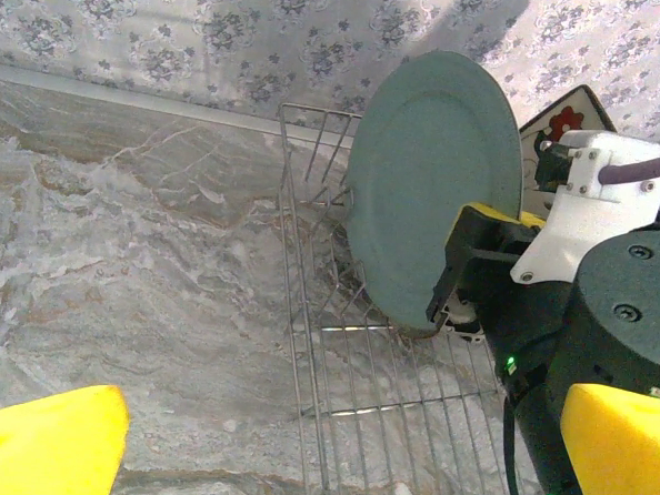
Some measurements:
Question: depth check: the pale grey-blue plate at (433, 190) vs the dish rack at (356, 356), which is farther
Answer: The dish rack

Question: Estimate the real-world distance between the pale grey-blue plate at (433, 190) and the dish rack at (356, 356).
Answer: 0.201 m

Question: Of pixel (203, 29) and pixel (279, 178), which sits deeper in the scene?
Answer: Pixel (279, 178)

Question: For this image, determine the depth of pixel (489, 383).
Answer: 0.510 m

Question: So how far away from us is pixel (221, 170) in this picture?
Answer: 0.497 m

Question: From the camera, how far is pixel (628, 290)?
Answer: 0.122 m

